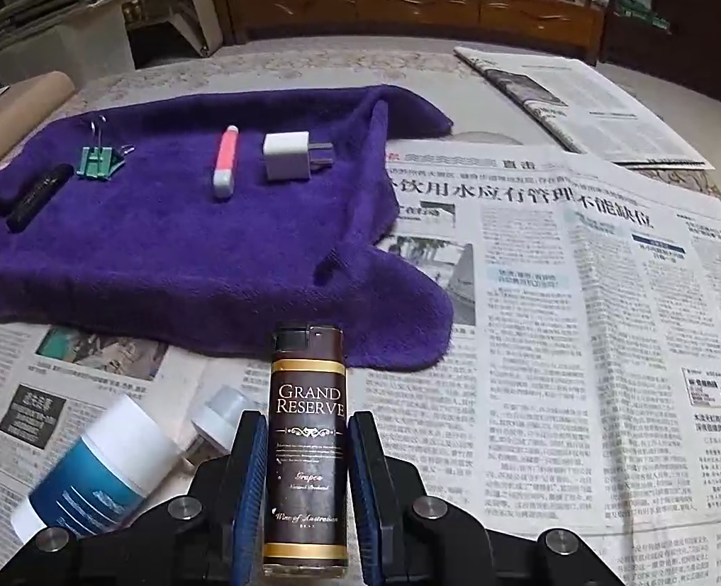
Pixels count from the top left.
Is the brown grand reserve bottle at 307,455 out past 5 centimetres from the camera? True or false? True
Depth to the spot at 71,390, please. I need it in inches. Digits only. 7.1
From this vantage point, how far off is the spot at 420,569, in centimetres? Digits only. 6.4
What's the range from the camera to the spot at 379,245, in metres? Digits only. 0.243
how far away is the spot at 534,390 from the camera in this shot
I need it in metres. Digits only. 0.182
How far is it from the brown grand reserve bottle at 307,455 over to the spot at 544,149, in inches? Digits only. 11.5
